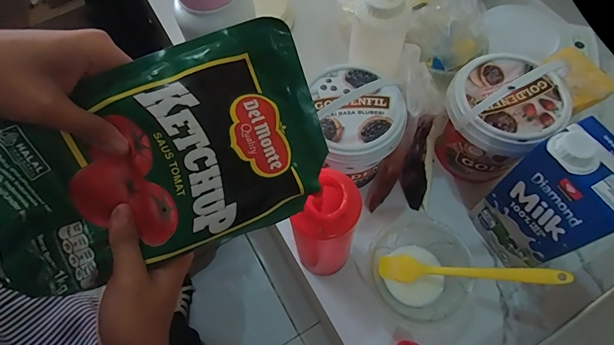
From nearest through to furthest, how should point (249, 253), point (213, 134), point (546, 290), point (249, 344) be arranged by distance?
point (213, 134) → point (546, 290) → point (249, 344) → point (249, 253)

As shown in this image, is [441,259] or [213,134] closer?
[213,134]

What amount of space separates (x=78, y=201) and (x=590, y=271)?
55.5 cm

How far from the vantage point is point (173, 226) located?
0.265m

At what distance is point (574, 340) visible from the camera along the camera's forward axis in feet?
1.399

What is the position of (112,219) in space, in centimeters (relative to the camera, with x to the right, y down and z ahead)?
(-13.6, 3.3, 26.1)

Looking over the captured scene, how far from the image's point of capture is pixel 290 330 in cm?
118.7

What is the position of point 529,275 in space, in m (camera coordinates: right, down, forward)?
(0.232, 0.107, 0.388)

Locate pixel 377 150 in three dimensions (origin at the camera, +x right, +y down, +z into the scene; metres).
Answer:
(0.077, -0.024, 0.407)

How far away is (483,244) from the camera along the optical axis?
1.587 feet

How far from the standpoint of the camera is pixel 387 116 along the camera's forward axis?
41.9cm

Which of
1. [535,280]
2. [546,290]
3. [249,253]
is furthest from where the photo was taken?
[249,253]

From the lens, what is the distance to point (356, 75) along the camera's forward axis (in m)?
0.447

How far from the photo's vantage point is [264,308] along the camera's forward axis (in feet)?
4.051

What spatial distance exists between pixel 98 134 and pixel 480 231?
443 mm

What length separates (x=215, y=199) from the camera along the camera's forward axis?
0.263 m

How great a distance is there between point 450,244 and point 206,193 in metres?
0.314

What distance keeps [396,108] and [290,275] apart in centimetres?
95.4

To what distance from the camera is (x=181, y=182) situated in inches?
10.23

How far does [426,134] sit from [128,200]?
1.237ft

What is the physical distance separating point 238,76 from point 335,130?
0.175m

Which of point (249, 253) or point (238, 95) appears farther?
point (249, 253)
